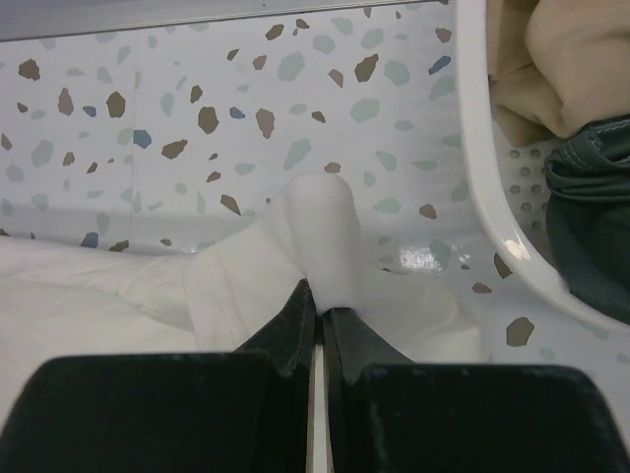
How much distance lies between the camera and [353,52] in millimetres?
251

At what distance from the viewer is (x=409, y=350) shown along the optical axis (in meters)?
0.234

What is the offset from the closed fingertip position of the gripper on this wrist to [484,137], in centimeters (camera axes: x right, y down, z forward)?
(6.5, -5.9, 0.3)

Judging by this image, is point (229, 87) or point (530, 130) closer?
point (530, 130)

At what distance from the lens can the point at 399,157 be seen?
244mm

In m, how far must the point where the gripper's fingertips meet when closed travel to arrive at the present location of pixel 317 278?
0.013

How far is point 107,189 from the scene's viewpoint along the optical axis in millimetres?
269

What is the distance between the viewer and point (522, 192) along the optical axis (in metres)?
0.228

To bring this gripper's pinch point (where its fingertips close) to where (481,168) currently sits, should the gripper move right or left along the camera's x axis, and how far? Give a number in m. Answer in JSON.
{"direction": "right", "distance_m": 0.064}

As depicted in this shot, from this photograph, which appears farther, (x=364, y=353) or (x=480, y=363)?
(x=364, y=353)

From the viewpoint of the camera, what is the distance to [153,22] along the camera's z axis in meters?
0.273

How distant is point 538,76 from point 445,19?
0.084 meters

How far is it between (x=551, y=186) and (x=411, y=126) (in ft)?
0.296

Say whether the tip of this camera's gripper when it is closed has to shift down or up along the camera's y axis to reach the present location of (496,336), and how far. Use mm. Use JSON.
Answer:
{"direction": "down", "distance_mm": 38}

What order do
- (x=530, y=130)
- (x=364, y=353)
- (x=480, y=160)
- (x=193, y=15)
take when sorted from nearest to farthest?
(x=364, y=353) → (x=480, y=160) → (x=530, y=130) → (x=193, y=15)

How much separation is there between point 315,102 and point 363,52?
0.045m

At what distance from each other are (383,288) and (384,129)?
0.100 m

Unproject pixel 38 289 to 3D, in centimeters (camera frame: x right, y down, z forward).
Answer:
(-20.2, 3.3, 27.2)

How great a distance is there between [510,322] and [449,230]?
0.065m

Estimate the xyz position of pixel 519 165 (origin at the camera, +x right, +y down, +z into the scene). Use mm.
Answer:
(117, -46, 228)

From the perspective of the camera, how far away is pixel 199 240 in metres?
0.258

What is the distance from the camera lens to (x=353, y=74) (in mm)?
251

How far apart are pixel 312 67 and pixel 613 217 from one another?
0.191m

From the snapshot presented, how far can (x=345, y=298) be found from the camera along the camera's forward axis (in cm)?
12.6

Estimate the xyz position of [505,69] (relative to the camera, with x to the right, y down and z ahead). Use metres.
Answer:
(0.097, -0.092, 0.204)

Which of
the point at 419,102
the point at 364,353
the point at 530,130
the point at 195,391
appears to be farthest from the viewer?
the point at 419,102

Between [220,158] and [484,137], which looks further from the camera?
[220,158]
